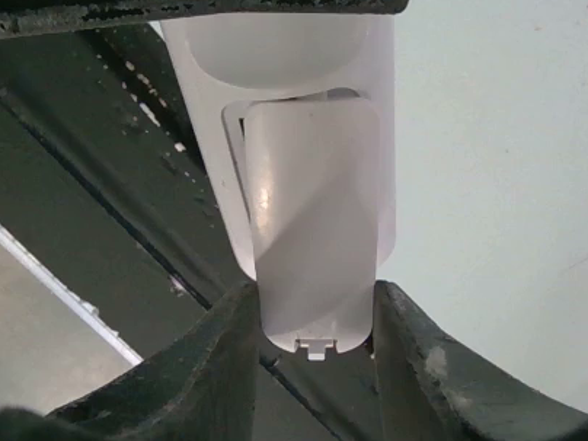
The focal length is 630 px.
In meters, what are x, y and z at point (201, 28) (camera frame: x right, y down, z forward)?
(-0.017, -0.036, 0.119)

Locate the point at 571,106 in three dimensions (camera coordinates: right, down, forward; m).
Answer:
(0.153, -0.062, 0.337)

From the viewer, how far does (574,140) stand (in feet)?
1.13

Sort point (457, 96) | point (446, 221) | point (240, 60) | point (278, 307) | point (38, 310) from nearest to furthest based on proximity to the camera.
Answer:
point (240, 60) → point (278, 307) → point (457, 96) → point (446, 221) → point (38, 310)

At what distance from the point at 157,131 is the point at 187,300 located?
10.8 cm

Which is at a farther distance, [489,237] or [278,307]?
[489,237]

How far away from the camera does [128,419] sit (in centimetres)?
6.9

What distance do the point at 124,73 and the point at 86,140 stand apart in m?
0.04

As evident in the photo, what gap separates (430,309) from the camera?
391 millimetres

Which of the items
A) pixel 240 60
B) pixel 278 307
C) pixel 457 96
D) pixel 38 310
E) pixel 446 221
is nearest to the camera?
pixel 240 60

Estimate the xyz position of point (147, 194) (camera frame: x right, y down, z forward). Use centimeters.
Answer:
(-8.5, -1.5, 37.0)

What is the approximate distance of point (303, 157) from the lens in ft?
0.43

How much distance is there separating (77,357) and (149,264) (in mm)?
89

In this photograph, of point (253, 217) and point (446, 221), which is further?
point (446, 221)

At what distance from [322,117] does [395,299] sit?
0.129 ft

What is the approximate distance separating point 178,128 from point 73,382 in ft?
0.63

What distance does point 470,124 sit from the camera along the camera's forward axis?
0.34m

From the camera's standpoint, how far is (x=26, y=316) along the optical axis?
407 millimetres

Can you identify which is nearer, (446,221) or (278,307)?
(278,307)

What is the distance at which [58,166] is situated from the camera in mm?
366

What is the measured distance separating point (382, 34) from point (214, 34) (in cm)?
3.2

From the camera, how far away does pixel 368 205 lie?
137 mm

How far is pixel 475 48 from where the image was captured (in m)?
0.33
